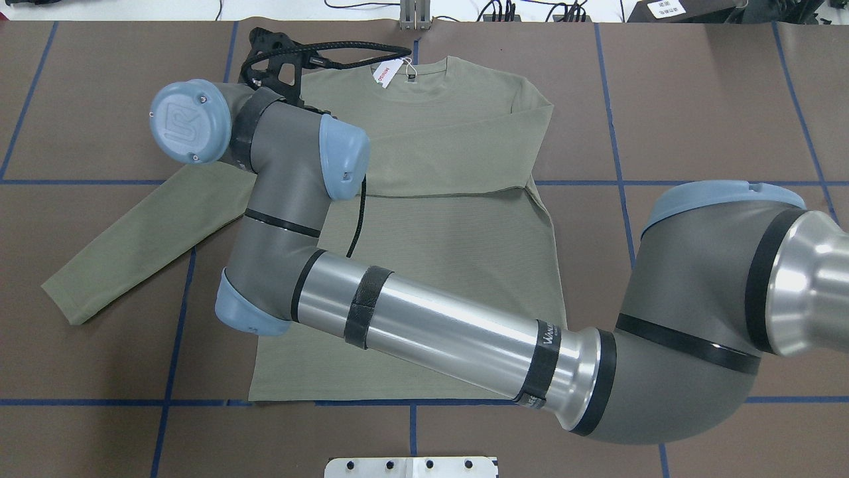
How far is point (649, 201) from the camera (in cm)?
89.2
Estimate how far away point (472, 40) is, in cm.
102.6
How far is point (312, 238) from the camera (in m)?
0.451
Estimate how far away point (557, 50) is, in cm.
102.1
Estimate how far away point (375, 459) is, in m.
0.714
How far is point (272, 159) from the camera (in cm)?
43.6
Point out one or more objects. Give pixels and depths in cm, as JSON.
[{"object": "olive green long-sleeve shirt", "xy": [452, 191], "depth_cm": 88.8}, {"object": "aluminium frame post", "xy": [415, 14], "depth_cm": 99.0}, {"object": "white base plate", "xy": [416, 466], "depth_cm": 70.4}]
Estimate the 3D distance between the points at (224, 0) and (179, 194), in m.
0.615
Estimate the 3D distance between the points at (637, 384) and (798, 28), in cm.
110.9
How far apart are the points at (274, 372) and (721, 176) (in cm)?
91.0
